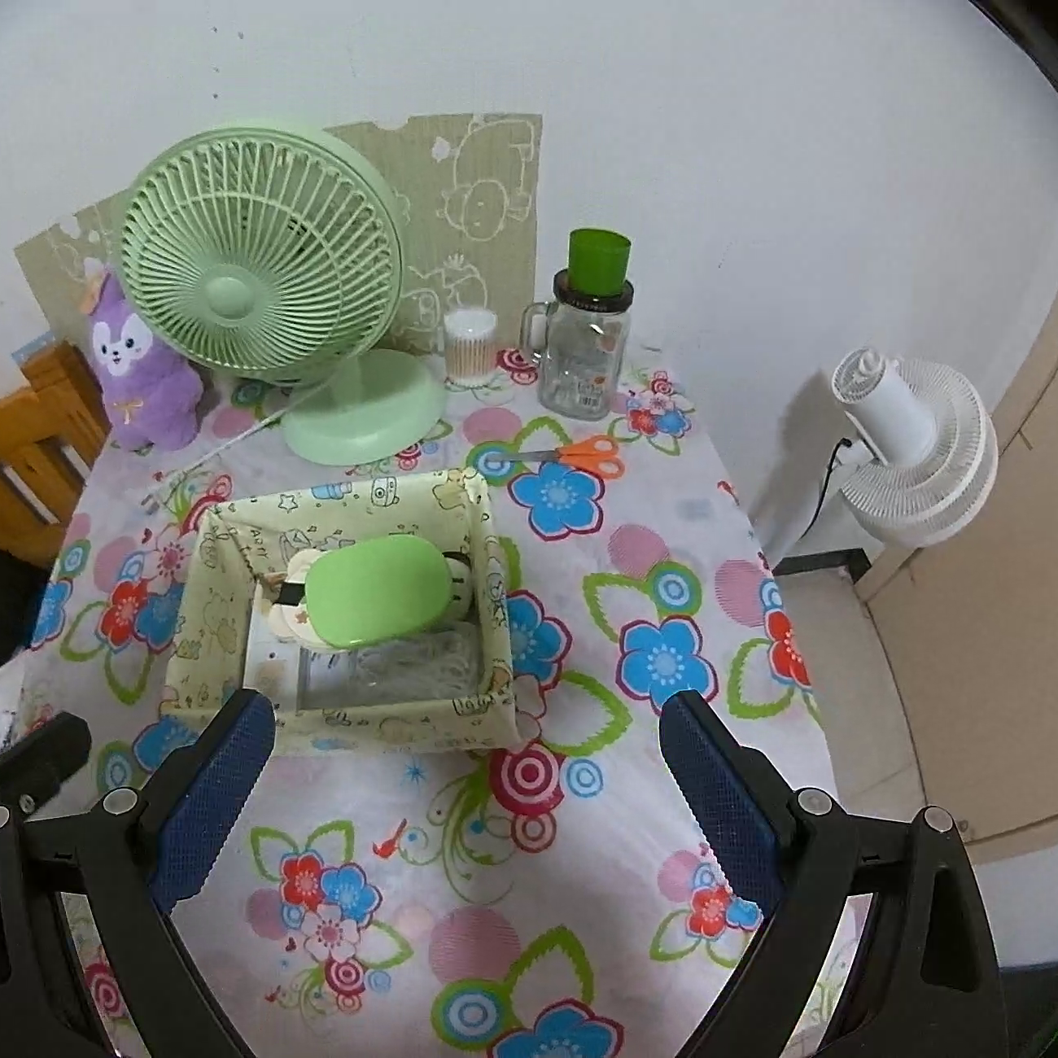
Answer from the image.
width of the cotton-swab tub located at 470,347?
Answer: Around 5 cm, I'd say.
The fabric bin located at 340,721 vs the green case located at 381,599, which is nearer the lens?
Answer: Going with the fabric bin.
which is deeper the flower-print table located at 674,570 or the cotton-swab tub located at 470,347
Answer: That would be the cotton-swab tub.
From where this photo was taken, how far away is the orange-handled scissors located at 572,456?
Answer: 45 cm or so.
